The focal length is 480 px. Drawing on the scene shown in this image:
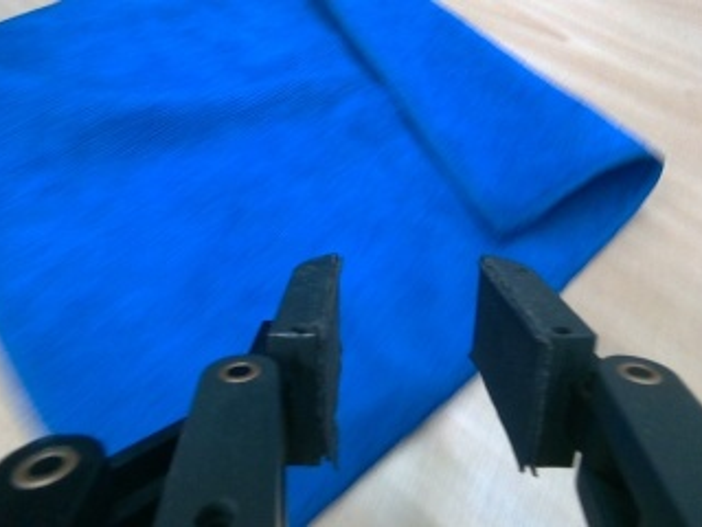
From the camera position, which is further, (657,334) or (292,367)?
(657,334)

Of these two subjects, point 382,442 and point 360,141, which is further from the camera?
point 360,141

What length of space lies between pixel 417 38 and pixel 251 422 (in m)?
0.223

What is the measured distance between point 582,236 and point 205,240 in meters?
0.144

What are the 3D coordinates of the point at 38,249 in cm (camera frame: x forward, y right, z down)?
(18.1, -11.7, -0.5)

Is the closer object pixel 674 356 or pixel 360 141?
pixel 674 356

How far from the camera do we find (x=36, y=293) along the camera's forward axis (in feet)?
0.563

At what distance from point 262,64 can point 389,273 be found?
130 millimetres

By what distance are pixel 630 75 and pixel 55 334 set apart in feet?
0.892

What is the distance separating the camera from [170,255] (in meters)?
0.179

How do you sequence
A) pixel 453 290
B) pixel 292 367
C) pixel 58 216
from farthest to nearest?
pixel 58 216 > pixel 453 290 > pixel 292 367

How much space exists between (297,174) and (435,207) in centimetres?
5.8

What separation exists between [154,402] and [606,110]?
0.223m

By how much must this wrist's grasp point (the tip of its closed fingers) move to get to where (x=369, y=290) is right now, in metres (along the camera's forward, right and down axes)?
(0.058, -0.006, 0.003)

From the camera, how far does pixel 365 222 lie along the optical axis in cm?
18.5

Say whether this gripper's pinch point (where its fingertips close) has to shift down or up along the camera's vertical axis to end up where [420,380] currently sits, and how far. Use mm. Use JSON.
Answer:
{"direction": "down", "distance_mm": 31}

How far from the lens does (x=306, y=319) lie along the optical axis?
0.256 feet

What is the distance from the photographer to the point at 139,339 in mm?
162

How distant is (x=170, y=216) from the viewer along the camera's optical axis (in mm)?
188

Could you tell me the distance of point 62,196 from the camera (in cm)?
19.4

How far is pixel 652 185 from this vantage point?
0.180 m

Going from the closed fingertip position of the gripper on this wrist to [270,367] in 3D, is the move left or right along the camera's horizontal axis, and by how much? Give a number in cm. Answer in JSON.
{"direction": "left", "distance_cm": 2.4}

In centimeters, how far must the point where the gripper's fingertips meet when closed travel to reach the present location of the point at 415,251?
6.8

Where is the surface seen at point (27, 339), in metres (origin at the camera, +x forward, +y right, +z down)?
(0.163, -0.108, 0.025)

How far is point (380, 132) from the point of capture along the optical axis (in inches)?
8.22

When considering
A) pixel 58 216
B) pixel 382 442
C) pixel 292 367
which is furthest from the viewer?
pixel 58 216

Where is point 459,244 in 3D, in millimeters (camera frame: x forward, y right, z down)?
(179, 41, -7)
